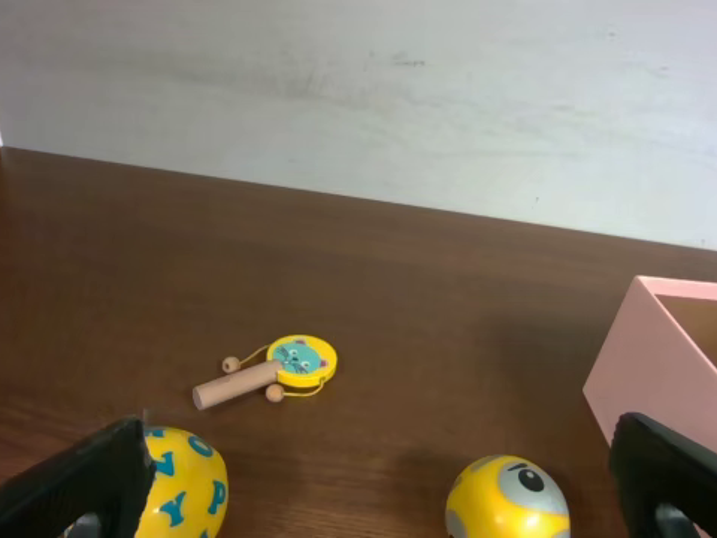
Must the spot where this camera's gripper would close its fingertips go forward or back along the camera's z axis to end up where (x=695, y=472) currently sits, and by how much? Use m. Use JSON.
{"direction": "back", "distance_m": 0.027}

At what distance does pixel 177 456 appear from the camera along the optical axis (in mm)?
223

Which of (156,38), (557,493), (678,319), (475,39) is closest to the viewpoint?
(557,493)

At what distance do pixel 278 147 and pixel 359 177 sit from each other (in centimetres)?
10.6

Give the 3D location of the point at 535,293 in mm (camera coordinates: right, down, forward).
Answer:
(175, 24, 469)

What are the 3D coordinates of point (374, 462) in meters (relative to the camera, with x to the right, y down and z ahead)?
(0.010, 0.116, 0.289)

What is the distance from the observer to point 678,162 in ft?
1.796

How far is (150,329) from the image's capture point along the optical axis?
0.375 meters

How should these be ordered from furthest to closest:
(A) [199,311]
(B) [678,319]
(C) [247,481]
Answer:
(A) [199,311]
(B) [678,319]
(C) [247,481]

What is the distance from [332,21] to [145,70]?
0.766ft

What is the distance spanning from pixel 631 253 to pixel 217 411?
1.641 ft

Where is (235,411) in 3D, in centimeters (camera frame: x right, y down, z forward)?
(-7.8, 9.1, 31.4)

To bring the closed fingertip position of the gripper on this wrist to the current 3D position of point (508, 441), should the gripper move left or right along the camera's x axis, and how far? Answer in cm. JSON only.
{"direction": "right", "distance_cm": 9.4}

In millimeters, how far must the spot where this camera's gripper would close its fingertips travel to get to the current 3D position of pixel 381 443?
220

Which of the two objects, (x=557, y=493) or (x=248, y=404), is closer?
(x=557, y=493)

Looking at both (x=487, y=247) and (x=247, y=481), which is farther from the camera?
(x=487, y=247)

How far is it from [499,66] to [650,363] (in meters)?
0.375

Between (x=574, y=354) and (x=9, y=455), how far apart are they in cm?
39.1

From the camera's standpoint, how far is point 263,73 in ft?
1.865

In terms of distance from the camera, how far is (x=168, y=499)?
0.208 m

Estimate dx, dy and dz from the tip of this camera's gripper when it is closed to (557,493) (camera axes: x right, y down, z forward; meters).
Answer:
(0.088, 0.071, 0.124)

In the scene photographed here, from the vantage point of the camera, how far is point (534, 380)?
0.362 metres

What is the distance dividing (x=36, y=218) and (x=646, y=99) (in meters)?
0.661

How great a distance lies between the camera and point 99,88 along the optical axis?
0.607 meters

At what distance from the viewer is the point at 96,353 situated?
13.73 inches

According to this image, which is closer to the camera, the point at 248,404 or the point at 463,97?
the point at 248,404

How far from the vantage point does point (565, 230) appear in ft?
1.974
